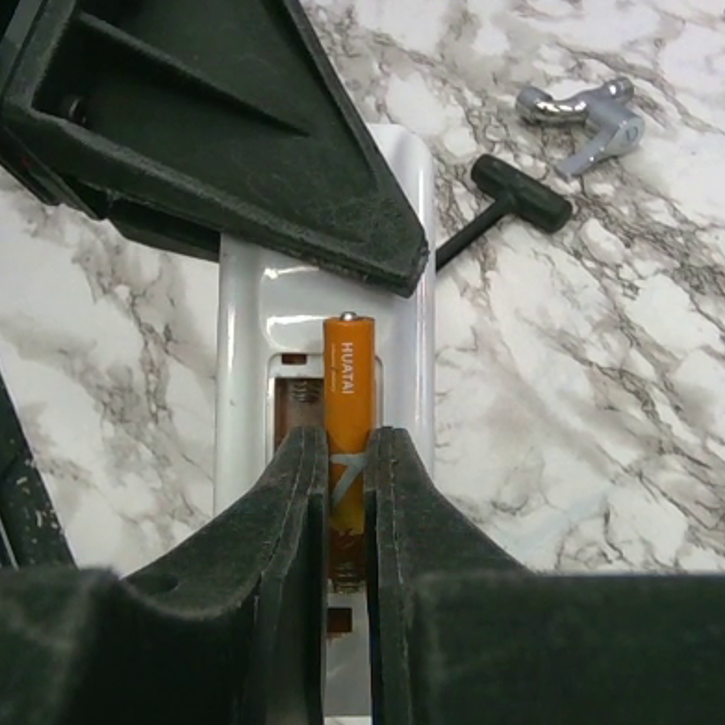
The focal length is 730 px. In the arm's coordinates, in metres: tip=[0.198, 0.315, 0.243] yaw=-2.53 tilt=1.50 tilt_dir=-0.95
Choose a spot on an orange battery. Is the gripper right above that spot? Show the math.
Orange battery: pixel (351, 332)
Going straight down, the gripper lands at: (353, 446)
Error right in the image ≈ 0.002 m
Error up in the image ≈ 0.012 m
Image right, in the arm's axes = (cos(yaw), sin(yaw)) = (cos(-2.53), sin(-2.53)) = (-0.819, -0.574)
Image up, in the arm's axes = (-sin(yaw), cos(yaw)) = (0.574, -0.819)
Move = error right · image right + error up · image up = 0.002 · (-0.819, -0.574) + 0.012 · (0.574, -0.819) = (0.005, -0.011) m
New position = tip + move = (0.198, 0.315) + (0.005, -0.011) = (0.203, 0.304) m
Distance to move = √(0.005² + (-0.011)²) = 0.012 m
Lined up (within 0.02 m)? 0.012 < 0.02, so yes
